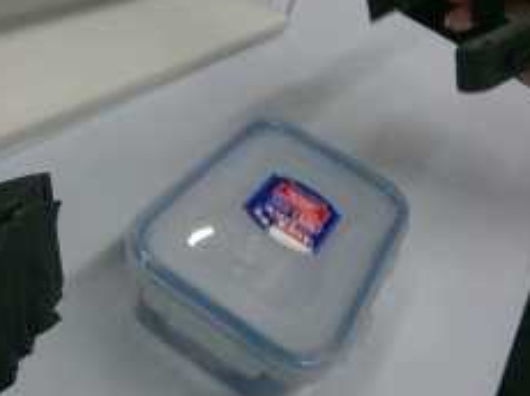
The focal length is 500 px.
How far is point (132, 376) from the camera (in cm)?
19.9
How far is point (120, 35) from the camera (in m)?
0.347
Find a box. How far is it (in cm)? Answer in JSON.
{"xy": [268, 245], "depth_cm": 20.0}
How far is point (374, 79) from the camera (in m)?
0.437
